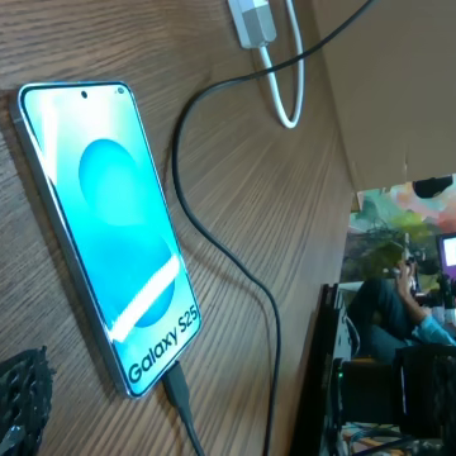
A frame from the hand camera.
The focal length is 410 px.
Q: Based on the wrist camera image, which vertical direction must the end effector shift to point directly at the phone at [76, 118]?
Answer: up
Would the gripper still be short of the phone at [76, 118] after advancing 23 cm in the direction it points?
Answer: nope
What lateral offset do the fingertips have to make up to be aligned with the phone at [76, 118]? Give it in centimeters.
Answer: left by 7.5
